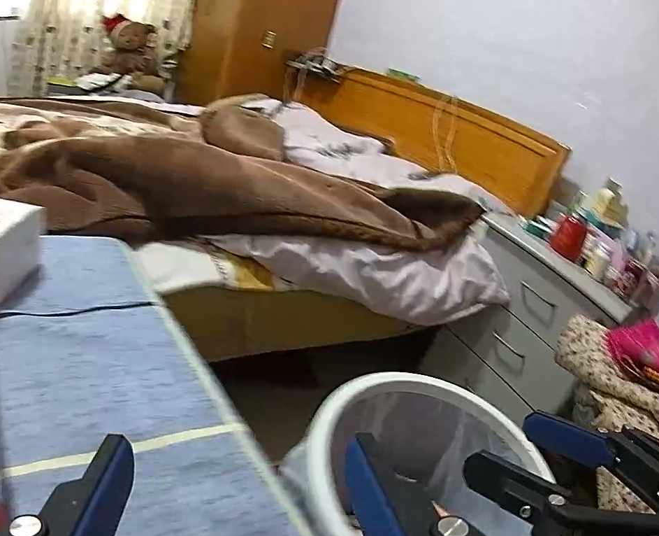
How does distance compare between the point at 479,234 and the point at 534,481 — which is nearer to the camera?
the point at 534,481

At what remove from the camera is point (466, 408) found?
395 millimetres

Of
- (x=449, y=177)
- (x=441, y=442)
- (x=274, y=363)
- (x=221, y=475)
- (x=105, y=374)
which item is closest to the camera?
(x=221, y=475)

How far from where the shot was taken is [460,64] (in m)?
1.52

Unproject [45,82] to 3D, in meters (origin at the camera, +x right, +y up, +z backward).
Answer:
(-1.541, 1.159, -1.934)

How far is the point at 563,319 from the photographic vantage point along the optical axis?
814mm

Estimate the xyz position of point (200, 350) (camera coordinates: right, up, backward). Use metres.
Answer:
(-0.220, -0.139, -0.703)

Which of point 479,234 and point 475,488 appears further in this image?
point 479,234

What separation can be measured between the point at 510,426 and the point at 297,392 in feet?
2.46

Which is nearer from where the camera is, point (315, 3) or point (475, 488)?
point (475, 488)

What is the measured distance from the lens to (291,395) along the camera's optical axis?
1.04 m

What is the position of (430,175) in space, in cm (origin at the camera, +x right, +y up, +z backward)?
(31.8, 28.7, -129.8)

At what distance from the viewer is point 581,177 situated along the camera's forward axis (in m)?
1.19

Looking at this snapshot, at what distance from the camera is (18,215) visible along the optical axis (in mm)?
309

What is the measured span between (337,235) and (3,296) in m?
0.59

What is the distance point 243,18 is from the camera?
180.7 cm

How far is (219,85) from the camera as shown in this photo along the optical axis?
1.95 metres

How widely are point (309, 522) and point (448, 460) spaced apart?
0.730 ft

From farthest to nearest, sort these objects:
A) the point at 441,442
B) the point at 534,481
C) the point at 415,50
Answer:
the point at 415,50 > the point at 441,442 > the point at 534,481

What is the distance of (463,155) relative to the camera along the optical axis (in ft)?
4.60

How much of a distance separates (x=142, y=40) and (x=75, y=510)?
2.69 metres

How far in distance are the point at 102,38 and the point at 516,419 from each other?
8.860 ft

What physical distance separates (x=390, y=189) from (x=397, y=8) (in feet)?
4.24
